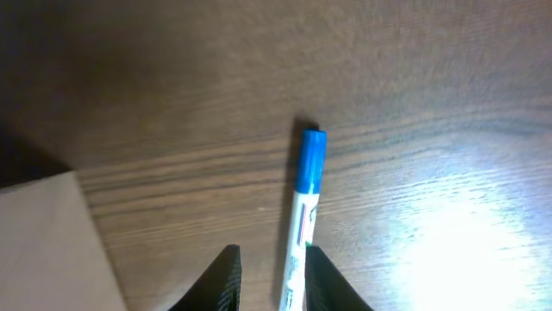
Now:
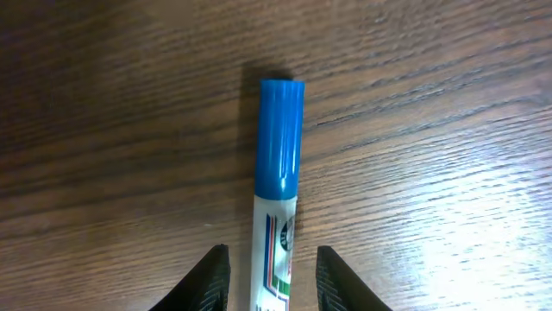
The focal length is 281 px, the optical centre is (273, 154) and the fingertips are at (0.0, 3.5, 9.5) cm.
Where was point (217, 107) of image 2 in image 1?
[275, 140]
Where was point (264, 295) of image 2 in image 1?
[296, 249]
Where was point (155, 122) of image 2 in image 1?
[238, 146]
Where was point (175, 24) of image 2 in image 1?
[256, 94]
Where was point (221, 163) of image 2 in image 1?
[275, 171]
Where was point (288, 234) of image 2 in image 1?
[313, 214]
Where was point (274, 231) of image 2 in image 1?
[306, 211]
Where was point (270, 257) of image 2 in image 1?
[303, 225]
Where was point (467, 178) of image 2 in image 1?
[414, 187]
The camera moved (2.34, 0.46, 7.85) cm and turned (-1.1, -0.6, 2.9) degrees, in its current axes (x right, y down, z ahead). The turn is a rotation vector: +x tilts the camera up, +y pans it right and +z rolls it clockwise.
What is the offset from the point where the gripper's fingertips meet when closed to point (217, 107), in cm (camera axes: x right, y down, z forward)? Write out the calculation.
Same point in image 1: (275, 140)
Lens distortion: small
Without the rotation = (275, 140) rotated by (1.1, 0.6, -2.9) degrees = (277, 134)
Disparity in x = 277 − 217 = 60 px
Pixels from centre = 277 − 273 = 4 px
Depth = (focal length × move right − pixels from centre × move ahead) ÷ disparity = (281 × 2.34 − 4 × 7.85) ÷ 60 = (657.54 − 31.4) ÷ 60 = 626.14 ÷ 60 = 10.4 cm
Right of the camera = (x − centre x) × depth ÷ focal length = (217 − 273) × 10.4 ÷ 281 = -2.1 cm
Down from the camera = (y − centre y) × depth ÷ focal length = (107 − 154) × 10.4 ÷ 281 = -1.7 cm
From the fingertips = (right, down, depth) − fingertips = (-2.1, -1.7, 10.4) − (0.0, 3.5, 9.5) = (-2.1, -5.2, 0.9) cm
Between the fingers? no
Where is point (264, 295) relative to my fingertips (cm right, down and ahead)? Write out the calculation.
Same point in image 1: (296, 249)
Lens distortion: small
Without the rotation = (296, 249) rotated by (1.1, 0.6, -2.9) degrees = (303, 242)
Disparity in y = 242 − 295 = -53 px
Pixels from centre = 242 − 154 = 88 px
Depth = (focal length × move down − pixels from centre × move ahead) ÷ disparity = (281 × 0.46 − 88 × 7.85) ÷ (-53) = (129.26 − 690.8) ÷ (-53) = -561.54 ÷ (-53) = 10.6 cm
Right of the camera = (x − centre x) × depth ÷ focal length = (264 − 273) × 10.6 ÷ 281 = -0.3 cm
Down from the camera = (y − centre y) × depth ÷ focal length = (295 − 154) × 10.6 ÷ 281 = 5.3 cm
From the fingertips = (right, down, depth) − fingertips = (-0.3, 5.3, 10.6) − (0.0, 3.5, 9.5) = (-0.3, 1.8, 1.1) cm
Between the fingers? no
